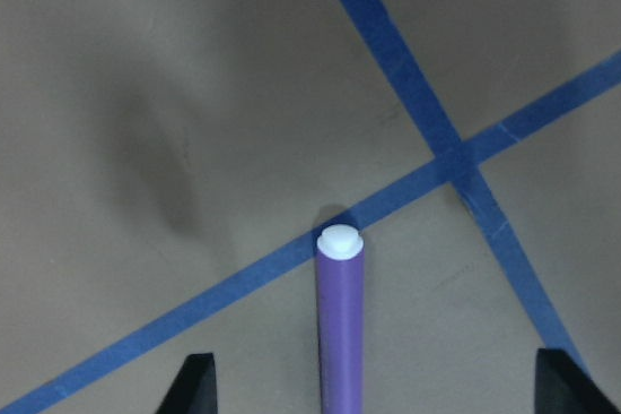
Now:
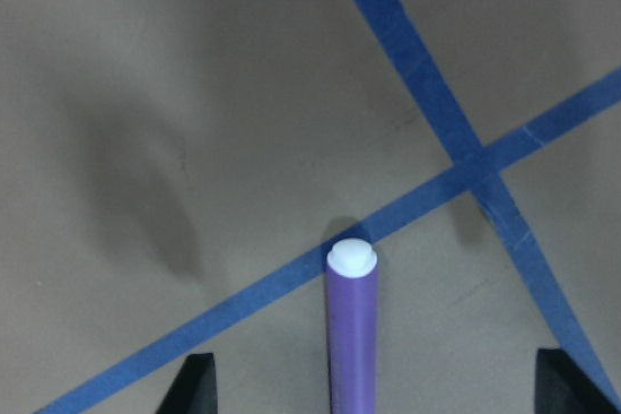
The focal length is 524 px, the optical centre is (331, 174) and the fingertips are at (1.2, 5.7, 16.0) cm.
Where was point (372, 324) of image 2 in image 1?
[358, 304]
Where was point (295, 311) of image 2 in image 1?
[288, 292]
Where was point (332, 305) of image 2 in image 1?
[322, 287]
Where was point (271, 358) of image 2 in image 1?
[265, 336]
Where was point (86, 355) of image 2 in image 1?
[94, 331]
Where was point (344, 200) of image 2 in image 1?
[334, 189]
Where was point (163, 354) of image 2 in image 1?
[165, 331]
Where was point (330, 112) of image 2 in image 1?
[321, 107]
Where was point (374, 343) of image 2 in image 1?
[360, 323]
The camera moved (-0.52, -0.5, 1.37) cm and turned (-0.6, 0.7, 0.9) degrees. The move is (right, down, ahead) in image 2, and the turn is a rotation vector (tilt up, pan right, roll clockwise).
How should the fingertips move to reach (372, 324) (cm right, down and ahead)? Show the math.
Match in image 1: (358, 304)
Lens distortion: small
Corrected for the turn = (358, 304) rotated by (0.6, -0.7, -0.9) degrees = (354, 298)
Shift in y = 298 - 324 = -26 px
Pixels from centre = 298 - 174 = 124 px
Depth = (focal length × move down - pixels from centre × move ahead) / shift = (524 × (-0.5) - 124 × 1.37) / (-26) = (-262 - 169.88) / (-26) = -431.88 / (-26) = 16.6 cm
Right of the camera = (x - centre x) × depth / focal length = (372 - 331) × 16.6 / 524 = 1.3 cm
Down from the camera = (y - centre y) × depth / focal length = (324 - 174) × 16.6 / 524 = 4.8 cm
Offset = (right, down, depth) - fingertips = (1.3, 4.8, 16.6) - (1.2, 5.7, 16.0) = (0.1, -0.9, 0.6) cm
Between the fingers? maybe
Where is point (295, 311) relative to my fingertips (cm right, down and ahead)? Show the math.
Match in image 1: (288, 292)
Lens distortion: small
Corrected for the turn = (288, 292) rotated by (0.6, -0.7, -0.9) degrees = (283, 287)
Shift in y = 287 - 311 = -24 px
Pixels from centre = 287 - 174 = 113 px
Depth = (focal length × move down - pixels from centre × move ahead) / shift = (524 × (-0.5) - 113 × 1.37) / (-24) = (-262 - 154.81) / (-24) = -416.81 / (-24) = 17.4 cm
Right of the camera = (x - centre x) × depth / focal length = (295 - 331) × 17.4 / 524 = -1.2 cm
Down from the camera = (y - centre y) × depth / focal length = (311 - 174) × 17.4 / 524 = 4.5 cm
Offset = (right, down, depth) - fingertips = (-1.2, 4.5, 17.4) - (1.2, 5.7, 16.0) = (-2.4, -1.2, 1.4) cm
Between the fingers? maybe
